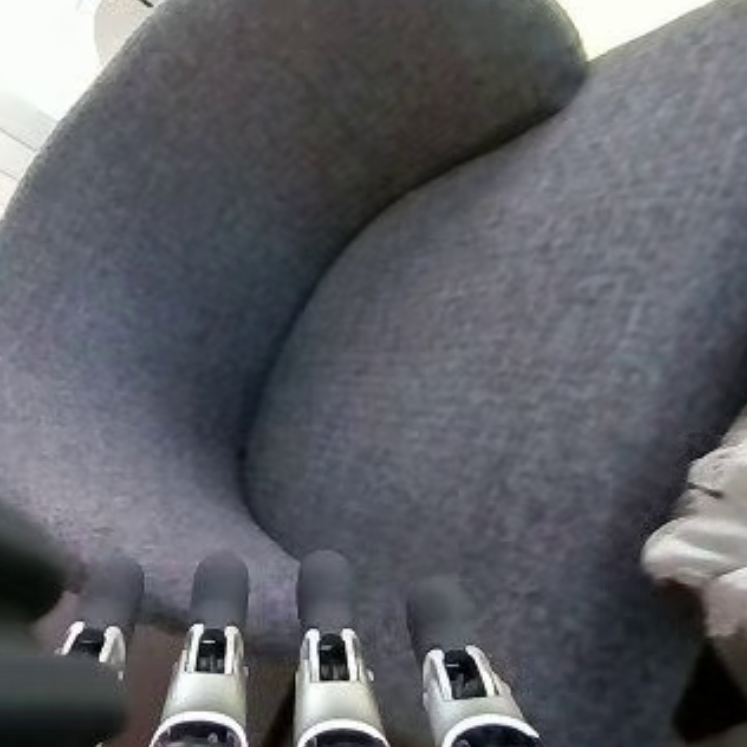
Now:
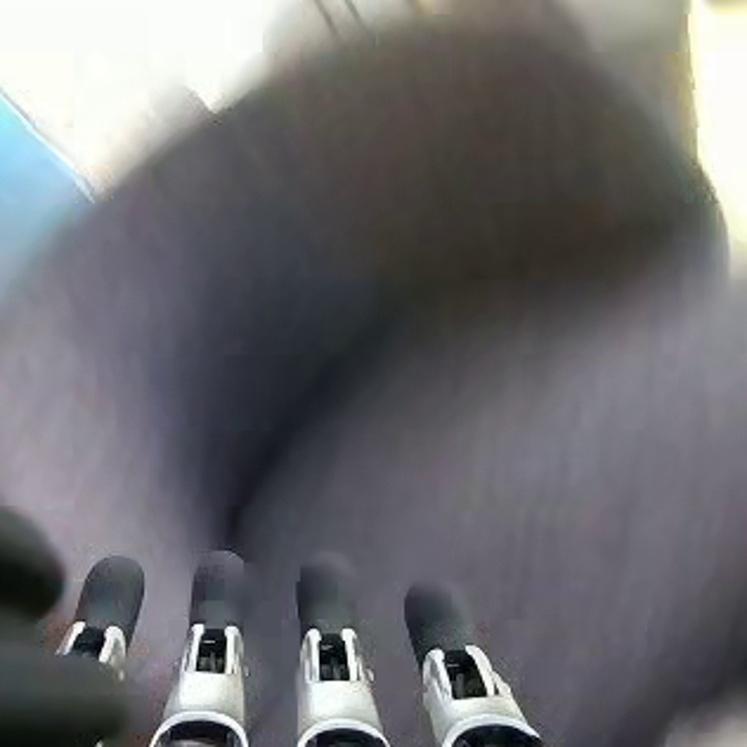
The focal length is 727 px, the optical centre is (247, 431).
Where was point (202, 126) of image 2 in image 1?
[76, 121]
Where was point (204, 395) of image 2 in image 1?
[171, 372]
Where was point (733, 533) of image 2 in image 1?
[688, 289]
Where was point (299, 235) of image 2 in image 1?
[203, 193]
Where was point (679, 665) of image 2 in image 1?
[683, 415]
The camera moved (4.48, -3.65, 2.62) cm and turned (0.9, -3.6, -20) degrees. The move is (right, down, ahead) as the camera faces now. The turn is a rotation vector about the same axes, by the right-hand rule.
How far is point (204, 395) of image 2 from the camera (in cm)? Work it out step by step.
In image 1: (171, 372)
Lens distortion: small
Without the rotation = (171, 372) rotated by (-0.9, 3.6, 20) degrees = (239, 369)
Parallax in x = 239 - 204 = 35 px
Pixels from centre = 239 - 247 = -8 px
Depth = (focal length * move right - pixels from centre * move ahead) / parallax = (727 * 4.48 - (-8) * 2.62) / 35 = (3256.96 - (-20.96)) / 35 = 3277.92 / 35 = 93.7 cm
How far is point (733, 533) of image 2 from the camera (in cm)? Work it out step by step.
In image 1: (688, 289)
Lens distortion: too large to triangulate
Depth by eye: about 44.5 cm
